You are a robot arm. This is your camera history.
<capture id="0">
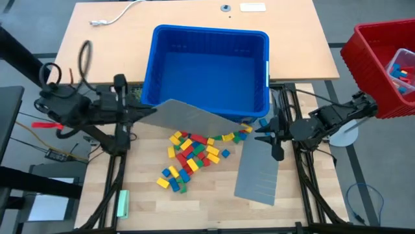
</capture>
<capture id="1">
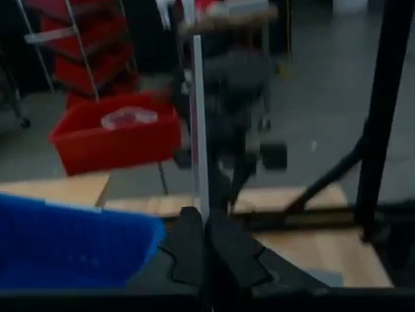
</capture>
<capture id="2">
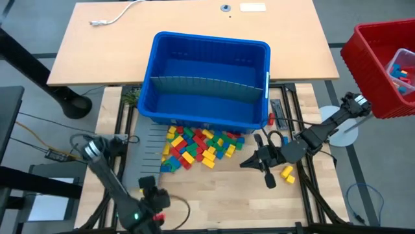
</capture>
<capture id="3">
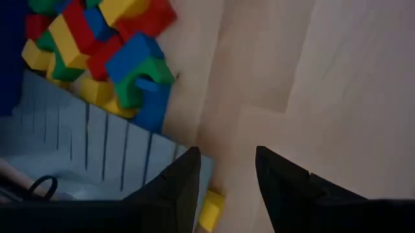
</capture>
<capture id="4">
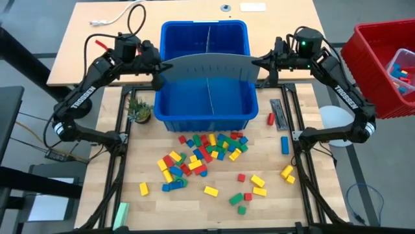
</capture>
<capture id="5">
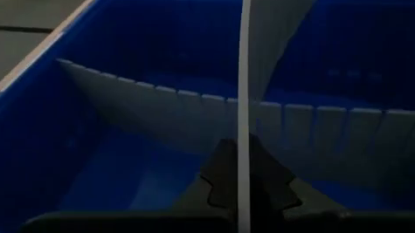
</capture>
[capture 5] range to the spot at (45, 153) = 0.4 m
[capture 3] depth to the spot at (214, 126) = 0.2 m
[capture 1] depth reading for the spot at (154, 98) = 1.6 m
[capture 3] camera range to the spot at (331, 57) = 0.2 m
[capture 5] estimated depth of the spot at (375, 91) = 0.4 m
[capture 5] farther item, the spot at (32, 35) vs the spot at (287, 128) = the spot at (32, 35)
